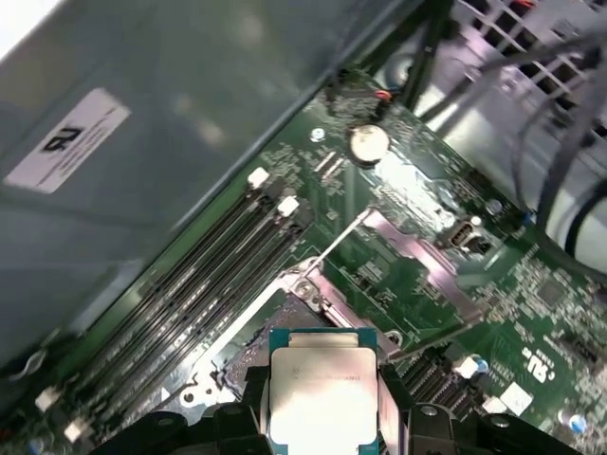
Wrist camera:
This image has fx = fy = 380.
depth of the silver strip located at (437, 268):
19.6 cm
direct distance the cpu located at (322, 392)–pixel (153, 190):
10.4 cm
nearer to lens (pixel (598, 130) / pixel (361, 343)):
pixel (361, 343)
